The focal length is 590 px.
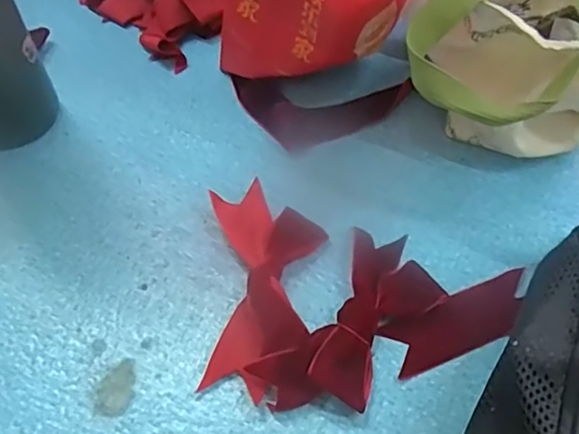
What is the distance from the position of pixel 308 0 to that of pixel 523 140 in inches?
7.42

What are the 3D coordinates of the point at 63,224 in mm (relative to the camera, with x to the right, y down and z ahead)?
(-172, 6, 450)

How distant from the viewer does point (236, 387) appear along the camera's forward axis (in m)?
0.36

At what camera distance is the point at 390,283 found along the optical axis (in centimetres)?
39.0

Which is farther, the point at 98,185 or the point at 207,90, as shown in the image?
the point at 207,90

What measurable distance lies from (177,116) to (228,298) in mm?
196

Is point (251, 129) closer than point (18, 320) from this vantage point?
No

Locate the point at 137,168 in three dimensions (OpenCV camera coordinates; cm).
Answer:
(-12.5, -4.0, 48.5)

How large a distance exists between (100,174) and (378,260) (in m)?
0.24

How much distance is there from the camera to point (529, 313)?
1.028ft

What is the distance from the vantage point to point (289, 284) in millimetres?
407

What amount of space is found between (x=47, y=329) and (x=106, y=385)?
62 millimetres

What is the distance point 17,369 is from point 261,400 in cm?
15.9

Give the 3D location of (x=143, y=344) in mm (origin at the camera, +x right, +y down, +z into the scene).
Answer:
(-95, 83, 384)

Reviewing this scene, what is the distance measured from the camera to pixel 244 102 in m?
0.53

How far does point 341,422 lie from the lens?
1.134ft

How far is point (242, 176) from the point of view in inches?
18.75

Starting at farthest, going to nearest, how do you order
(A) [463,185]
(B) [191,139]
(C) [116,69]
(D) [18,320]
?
(C) [116,69]
(B) [191,139]
(A) [463,185]
(D) [18,320]

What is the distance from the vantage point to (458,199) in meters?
0.45

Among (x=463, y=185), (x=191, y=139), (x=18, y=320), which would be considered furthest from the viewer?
(x=191, y=139)

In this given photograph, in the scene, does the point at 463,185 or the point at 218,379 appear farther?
the point at 463,185

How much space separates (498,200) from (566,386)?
0.650ft

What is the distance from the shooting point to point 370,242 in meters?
0.42
